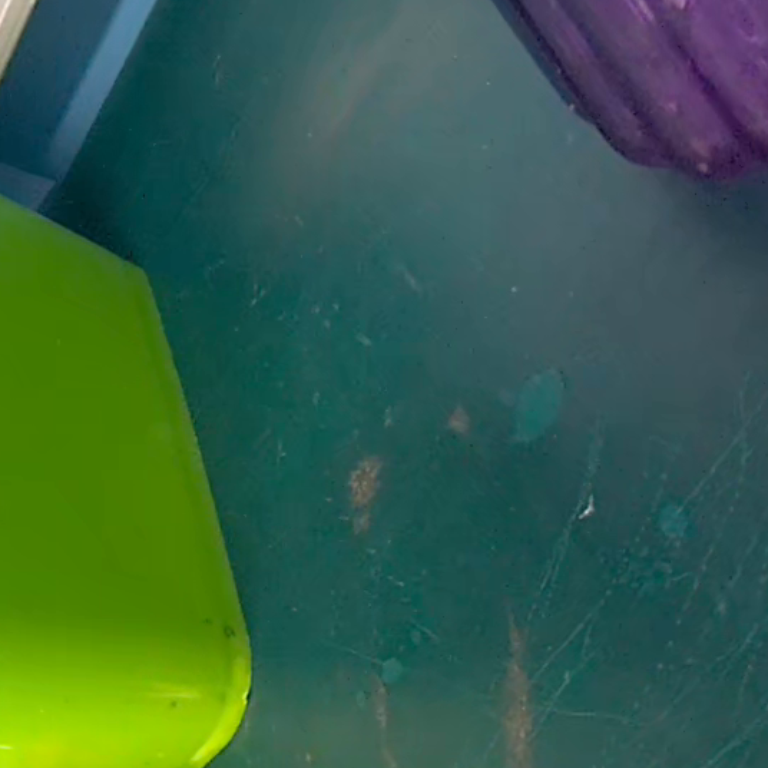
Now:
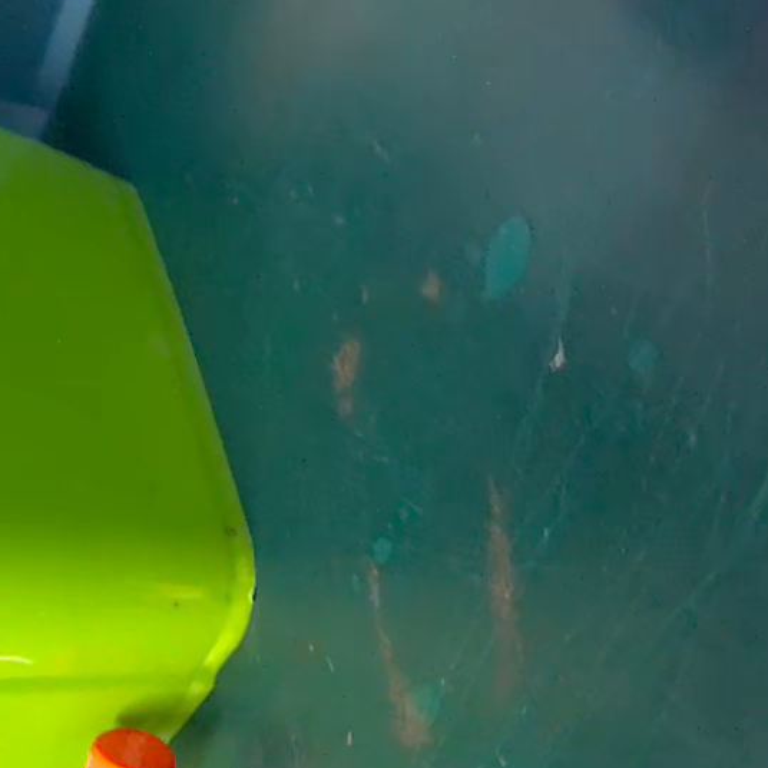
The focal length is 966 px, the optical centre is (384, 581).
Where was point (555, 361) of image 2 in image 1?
[584, 512]
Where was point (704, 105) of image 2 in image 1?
[744, 296]
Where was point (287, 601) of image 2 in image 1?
[284, 706]
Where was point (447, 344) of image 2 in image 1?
[472, 479]
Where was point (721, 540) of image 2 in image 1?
[745, 708]
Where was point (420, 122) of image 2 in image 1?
[455, 262]
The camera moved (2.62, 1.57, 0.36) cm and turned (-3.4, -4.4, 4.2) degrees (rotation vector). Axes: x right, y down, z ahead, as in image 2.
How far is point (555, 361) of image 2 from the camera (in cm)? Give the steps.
In image 1: (584, 512)
Lens distortion: small, but non-square pixels can throw off triangulation
Depth by eye ~ 24.3 cm
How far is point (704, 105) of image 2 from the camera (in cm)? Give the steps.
In image 1: (744, 296)
Lens distortion: small, but non-square pixels can throw off triangulation
Depth by eye ~ 21.5 cm
